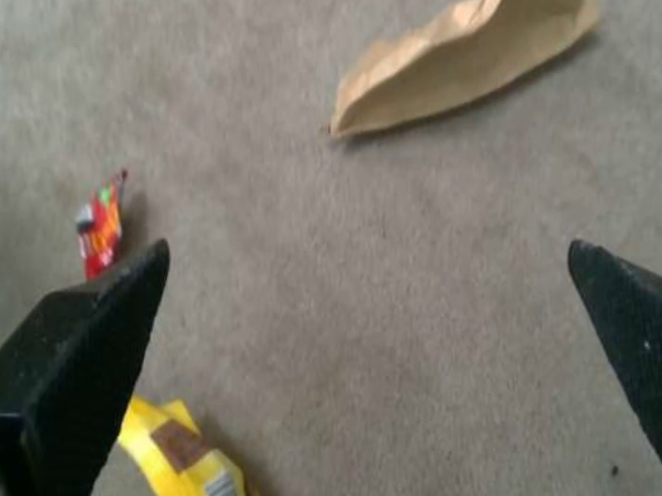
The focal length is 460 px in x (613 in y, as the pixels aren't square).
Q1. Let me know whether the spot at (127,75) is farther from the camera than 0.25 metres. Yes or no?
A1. yes

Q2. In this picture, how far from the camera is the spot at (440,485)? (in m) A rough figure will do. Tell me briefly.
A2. 0.26 metres, roughly.

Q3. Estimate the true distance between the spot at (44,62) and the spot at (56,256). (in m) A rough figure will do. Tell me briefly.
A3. Around 0.17 metres.

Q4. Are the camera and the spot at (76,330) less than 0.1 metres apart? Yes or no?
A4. yes

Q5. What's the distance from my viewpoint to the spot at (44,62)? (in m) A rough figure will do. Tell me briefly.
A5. 0.43 metres.

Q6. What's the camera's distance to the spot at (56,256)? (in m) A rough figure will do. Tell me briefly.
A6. 0.35 metres from the camera.

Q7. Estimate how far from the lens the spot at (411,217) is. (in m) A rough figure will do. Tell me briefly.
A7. The depth is 0.32 metres.

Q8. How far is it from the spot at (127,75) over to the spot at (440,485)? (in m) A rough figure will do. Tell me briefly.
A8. My estimate is 0.37 metres.

